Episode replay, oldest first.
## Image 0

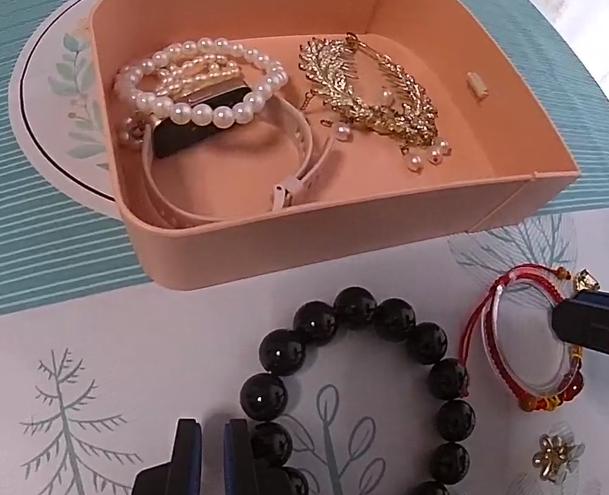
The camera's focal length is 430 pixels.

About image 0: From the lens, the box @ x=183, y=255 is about 120 mm away.
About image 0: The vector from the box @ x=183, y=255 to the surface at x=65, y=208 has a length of 66 mm.
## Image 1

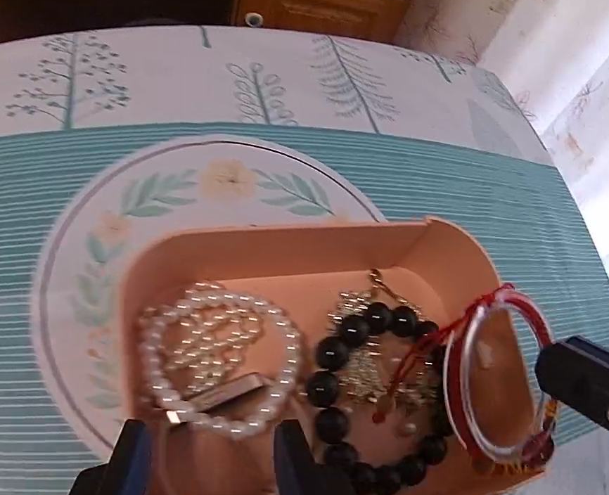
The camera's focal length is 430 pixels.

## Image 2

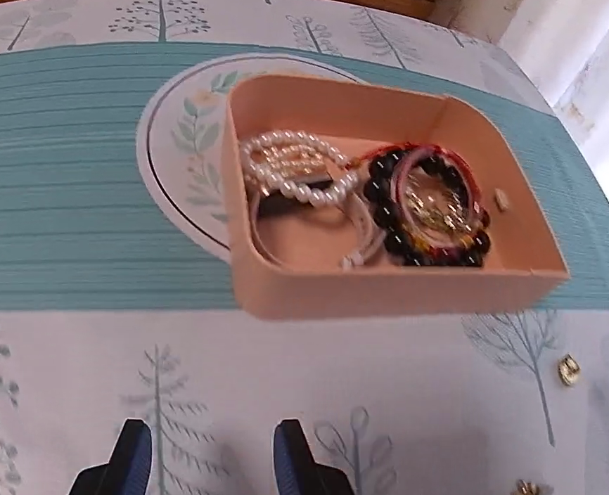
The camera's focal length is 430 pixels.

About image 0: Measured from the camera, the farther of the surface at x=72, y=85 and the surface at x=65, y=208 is the surface at x=72, y=85.
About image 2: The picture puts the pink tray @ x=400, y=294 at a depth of 196 mm.
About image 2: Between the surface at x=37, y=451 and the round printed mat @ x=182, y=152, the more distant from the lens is the round printed mat @ x=182, y=152.
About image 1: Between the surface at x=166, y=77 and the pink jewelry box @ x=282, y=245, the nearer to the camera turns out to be the pink jewelry box @ x=282, y=245.
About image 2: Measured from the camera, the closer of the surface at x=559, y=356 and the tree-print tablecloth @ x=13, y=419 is the tree-print tablecloth @ x=13, y=419.
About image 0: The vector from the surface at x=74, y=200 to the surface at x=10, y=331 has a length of 57 mm.
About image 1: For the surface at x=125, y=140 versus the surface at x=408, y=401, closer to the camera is the surface at x=408, y=401.
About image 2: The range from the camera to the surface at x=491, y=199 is 271 mm.
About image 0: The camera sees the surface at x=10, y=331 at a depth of 126 mm.
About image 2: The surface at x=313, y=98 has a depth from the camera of 251 mm.
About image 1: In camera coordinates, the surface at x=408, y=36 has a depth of 816 mm.
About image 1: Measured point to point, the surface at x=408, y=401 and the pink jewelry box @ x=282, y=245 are 98 mm apart.
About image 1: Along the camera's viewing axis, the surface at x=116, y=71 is 273 mm out.
